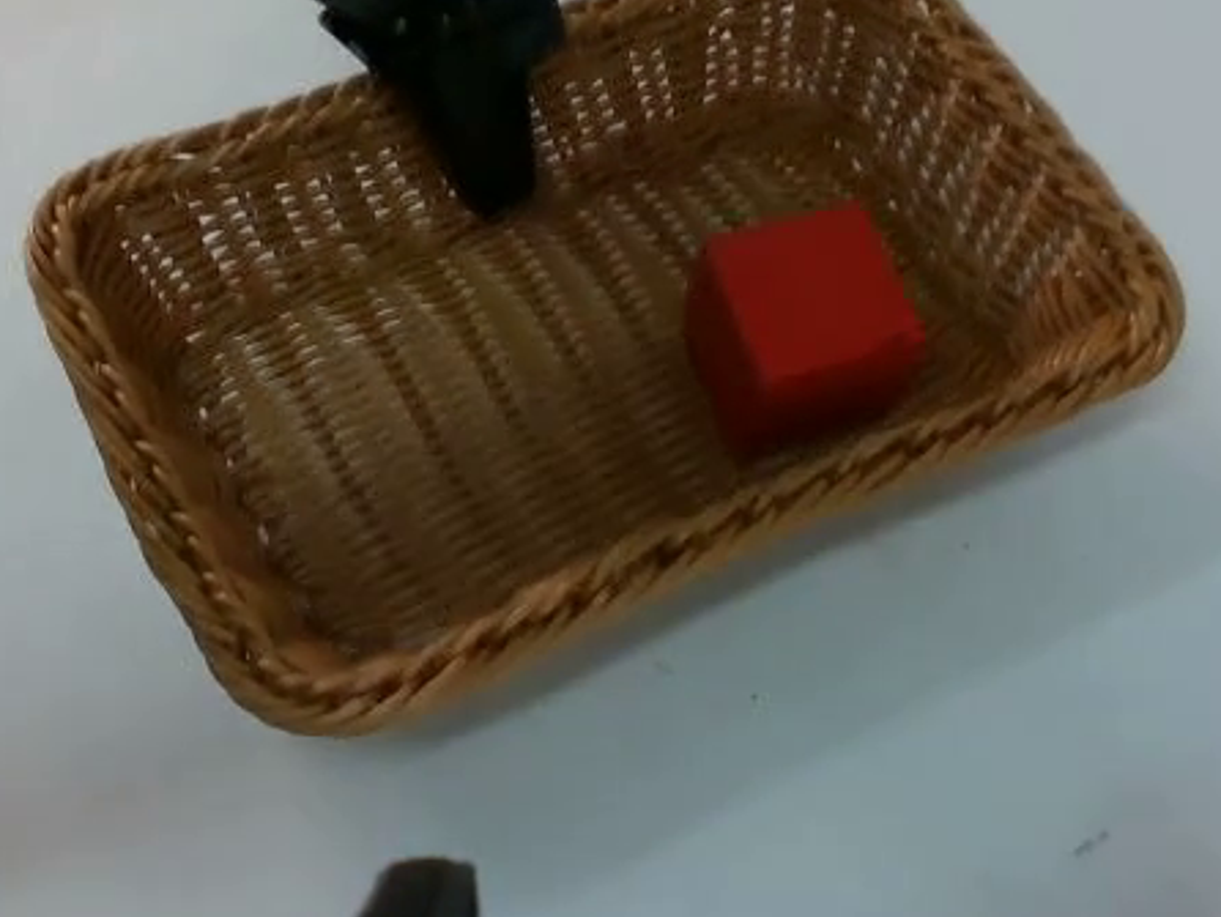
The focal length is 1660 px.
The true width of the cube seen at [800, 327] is 7 centimetres.
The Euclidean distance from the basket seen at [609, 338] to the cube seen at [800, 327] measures 8 centimetres.
